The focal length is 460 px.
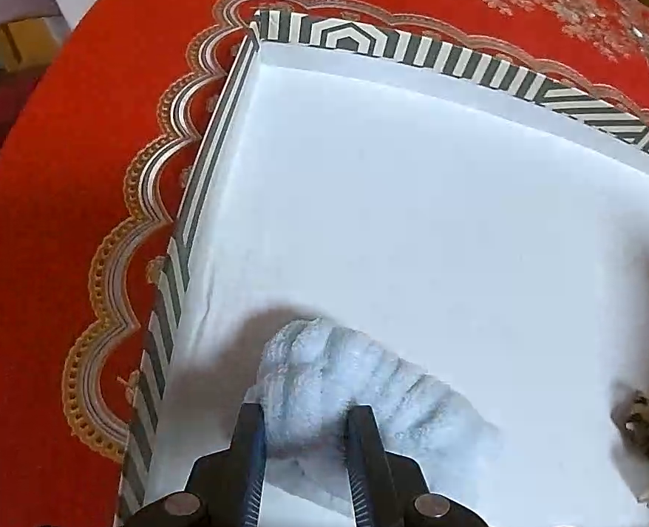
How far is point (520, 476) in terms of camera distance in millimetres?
148

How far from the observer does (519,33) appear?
10.87 inches

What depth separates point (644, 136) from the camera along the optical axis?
8.18 inches

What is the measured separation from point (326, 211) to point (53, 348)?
0.120 metres

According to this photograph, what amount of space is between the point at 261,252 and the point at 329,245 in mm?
26

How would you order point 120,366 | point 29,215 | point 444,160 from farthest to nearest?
point 444,160 > point 29,215 > point 120,366

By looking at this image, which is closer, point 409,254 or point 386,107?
point 409,254

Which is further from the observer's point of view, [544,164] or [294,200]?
[544,164]

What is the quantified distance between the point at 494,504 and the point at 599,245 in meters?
0.135

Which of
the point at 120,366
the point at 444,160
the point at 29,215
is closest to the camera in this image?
the point at 120,366

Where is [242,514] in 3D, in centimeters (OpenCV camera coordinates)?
(-1.4, 4.4, 7.1)

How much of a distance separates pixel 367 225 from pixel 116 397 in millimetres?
116

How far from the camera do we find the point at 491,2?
0.951 feet

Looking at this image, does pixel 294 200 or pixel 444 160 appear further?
pixel 444 160

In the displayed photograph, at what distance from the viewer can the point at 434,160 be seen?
0.202 metres

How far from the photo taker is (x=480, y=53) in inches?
7.63

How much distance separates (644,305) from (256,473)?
8.08 inches

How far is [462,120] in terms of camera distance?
0.709 feet

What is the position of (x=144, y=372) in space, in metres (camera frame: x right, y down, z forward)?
(-0.049, 0.029, 0.115)

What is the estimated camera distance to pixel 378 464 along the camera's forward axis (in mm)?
87

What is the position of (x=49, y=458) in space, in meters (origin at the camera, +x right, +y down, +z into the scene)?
(-0.099, 0.067, 0.130)

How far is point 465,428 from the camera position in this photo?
125 millimetres

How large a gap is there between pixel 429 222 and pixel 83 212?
0.146 meters
